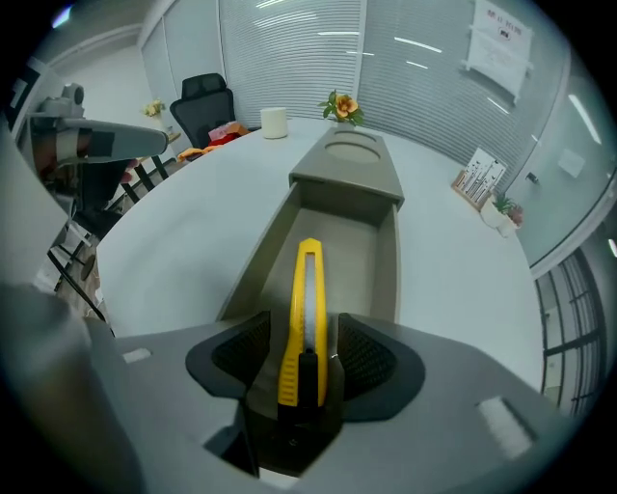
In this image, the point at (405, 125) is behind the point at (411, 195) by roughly 33.7 cm.
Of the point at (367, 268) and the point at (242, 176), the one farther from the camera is the point at (242, 176).
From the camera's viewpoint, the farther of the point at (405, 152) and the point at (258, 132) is the point at (258, 132).
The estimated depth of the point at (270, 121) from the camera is 35.3 cm.
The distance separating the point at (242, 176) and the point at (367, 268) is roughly 27.4 cm.
